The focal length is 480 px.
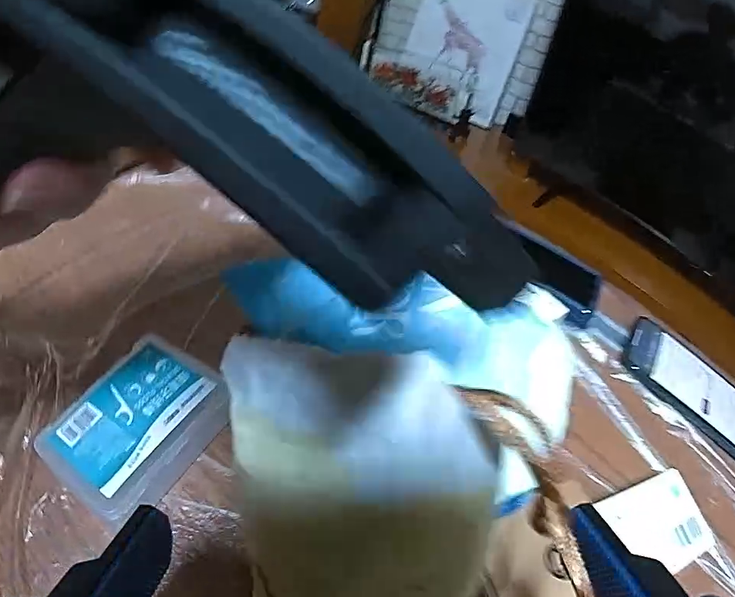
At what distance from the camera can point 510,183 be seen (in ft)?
4.03

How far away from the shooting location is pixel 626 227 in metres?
1.17

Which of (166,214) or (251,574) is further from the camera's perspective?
(166,214)

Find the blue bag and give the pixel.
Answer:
[315,310]

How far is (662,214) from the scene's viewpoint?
103.6cm

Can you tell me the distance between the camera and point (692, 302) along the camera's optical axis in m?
1.01

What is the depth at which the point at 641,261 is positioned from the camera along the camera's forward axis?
1.09m

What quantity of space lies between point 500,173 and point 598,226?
1.003 feet

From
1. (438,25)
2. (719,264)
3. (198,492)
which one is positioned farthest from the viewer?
(438,25)

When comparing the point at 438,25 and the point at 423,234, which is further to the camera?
the point at 438,25

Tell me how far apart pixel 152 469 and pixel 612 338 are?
0.32 m

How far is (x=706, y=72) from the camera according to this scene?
2.635ft

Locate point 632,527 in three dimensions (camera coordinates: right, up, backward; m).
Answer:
(0.139, -0.113, -0.197)

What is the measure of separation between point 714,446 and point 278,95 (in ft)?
1.19

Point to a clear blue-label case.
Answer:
[137, 419]

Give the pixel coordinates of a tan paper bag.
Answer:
(362, 541)

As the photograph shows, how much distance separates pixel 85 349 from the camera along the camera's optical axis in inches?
9.66

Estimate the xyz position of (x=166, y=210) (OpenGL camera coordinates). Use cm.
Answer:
(-16.1, 7.6, -35.9)

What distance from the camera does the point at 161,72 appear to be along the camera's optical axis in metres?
0.05

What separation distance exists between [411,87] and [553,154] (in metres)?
0.50
